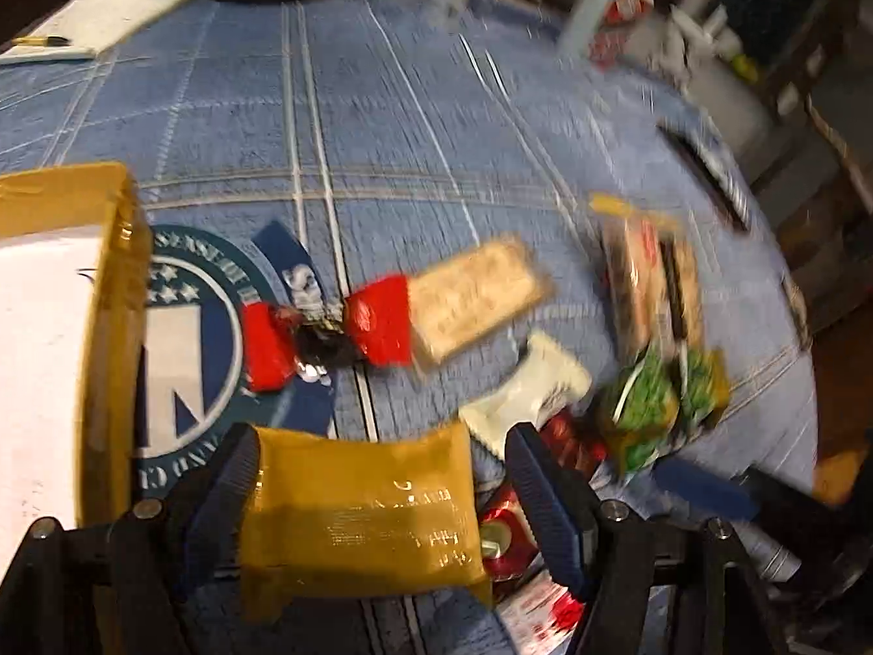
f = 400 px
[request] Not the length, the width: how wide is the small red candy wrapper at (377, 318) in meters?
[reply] 0.023
